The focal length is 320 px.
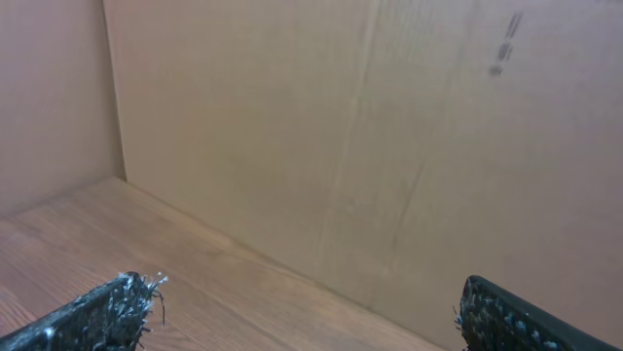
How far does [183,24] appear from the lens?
0.668 meters

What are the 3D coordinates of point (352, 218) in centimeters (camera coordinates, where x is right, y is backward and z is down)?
(8.7, -62.3, 8.8)

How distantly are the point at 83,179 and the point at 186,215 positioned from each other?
0.364 m

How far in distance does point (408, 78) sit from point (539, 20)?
17.0cm

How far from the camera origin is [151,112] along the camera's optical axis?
0.818m

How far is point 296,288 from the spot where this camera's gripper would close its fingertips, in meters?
0.656

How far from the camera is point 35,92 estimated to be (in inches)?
30.78

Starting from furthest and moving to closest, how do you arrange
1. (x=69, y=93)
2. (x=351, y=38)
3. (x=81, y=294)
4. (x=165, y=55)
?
(x=69, y=93) → (x=165, y=55) → (x=81, y=294) → (x=351, y=38)

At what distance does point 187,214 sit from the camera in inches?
35.15

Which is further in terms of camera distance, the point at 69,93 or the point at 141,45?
the point at 69,93

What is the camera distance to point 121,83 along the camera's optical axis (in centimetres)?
84.2

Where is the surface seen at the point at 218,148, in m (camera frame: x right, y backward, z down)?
(-0.211, -0.740, -0.059)

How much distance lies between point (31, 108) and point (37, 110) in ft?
0.041

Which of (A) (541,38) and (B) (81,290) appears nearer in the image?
(A) (541,38)

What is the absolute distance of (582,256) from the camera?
0.450 m

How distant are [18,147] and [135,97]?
0.310 metres

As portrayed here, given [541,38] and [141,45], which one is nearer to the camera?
[541,38]

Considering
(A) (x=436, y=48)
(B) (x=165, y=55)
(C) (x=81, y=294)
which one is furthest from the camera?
(B) (x=165, y=55)

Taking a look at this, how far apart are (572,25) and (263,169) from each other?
550 mm

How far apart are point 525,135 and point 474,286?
17.25 inches

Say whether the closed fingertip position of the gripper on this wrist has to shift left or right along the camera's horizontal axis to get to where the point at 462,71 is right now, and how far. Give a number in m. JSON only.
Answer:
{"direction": "right", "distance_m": 0.219}

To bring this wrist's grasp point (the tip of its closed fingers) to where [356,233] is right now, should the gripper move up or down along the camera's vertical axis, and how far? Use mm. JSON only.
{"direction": "down", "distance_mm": 84}

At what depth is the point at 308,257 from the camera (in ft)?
2.360

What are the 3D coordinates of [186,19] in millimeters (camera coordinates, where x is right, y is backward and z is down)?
(-257, -659, -323)

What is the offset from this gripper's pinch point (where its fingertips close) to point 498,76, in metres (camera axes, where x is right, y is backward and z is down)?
(0.260, -0.333, -0.168)

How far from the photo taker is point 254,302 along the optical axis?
2.174 ft

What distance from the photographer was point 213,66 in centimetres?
66.5
